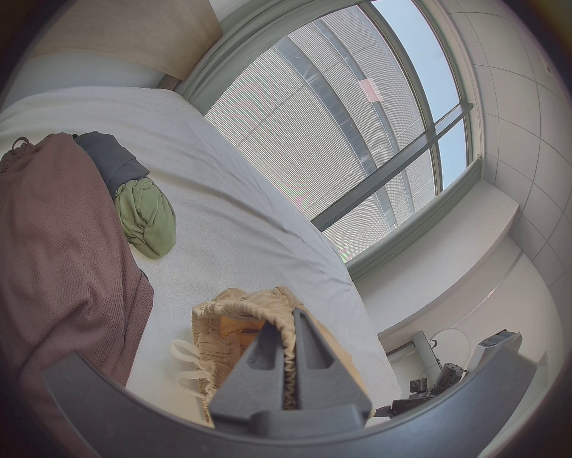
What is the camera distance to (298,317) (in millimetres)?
73

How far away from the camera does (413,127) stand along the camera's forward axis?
109.8 centimetres

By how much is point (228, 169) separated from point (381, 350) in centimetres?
130.4

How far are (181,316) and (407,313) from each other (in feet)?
7.129

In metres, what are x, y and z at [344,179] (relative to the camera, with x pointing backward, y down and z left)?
(-1.365, -0.465, -0.555)

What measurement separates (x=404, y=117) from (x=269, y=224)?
5.385ft

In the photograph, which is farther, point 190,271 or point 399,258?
point 399,258

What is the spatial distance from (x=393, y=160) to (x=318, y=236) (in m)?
1.079

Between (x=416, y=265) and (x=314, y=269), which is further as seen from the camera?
(x=416, y=265)

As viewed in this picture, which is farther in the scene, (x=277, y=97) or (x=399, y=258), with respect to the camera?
(x=399, y=258)

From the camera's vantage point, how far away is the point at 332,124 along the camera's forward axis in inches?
41.22

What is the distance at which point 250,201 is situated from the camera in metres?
0.574

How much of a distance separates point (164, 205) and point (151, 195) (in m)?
0.026

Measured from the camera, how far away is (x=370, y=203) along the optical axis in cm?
145.8

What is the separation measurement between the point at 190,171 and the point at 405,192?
1949mm

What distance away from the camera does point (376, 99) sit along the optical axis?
93.4 centimetres

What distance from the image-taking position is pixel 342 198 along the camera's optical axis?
1.471 meters

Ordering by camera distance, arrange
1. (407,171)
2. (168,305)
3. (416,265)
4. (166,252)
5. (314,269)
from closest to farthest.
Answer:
(168,305) → (166,252) → (314,269) → (407,171) → (416,265)

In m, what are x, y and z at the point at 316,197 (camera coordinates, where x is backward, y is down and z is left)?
(-1.441, -0.303, -0.294)

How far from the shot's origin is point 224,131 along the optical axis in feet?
3.143

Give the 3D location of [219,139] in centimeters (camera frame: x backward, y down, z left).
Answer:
(-76.7, -51.6, 37.6)

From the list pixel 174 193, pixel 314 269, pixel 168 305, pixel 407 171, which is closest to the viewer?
pixel 168 305

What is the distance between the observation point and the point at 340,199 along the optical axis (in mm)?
1483
